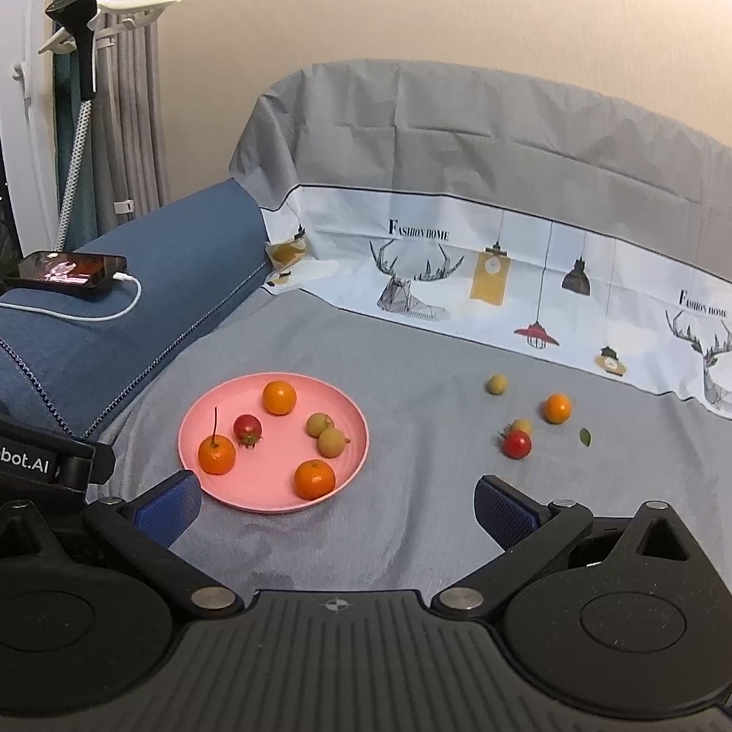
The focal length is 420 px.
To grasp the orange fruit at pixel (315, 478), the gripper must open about 3.9 cm.
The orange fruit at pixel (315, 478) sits 38.2 cm from the camera.
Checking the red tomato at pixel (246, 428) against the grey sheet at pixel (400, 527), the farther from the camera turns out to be the red tomato.
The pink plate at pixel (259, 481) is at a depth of 40.9 cm.
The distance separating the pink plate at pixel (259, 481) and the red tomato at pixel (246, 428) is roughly 6.1 cm.
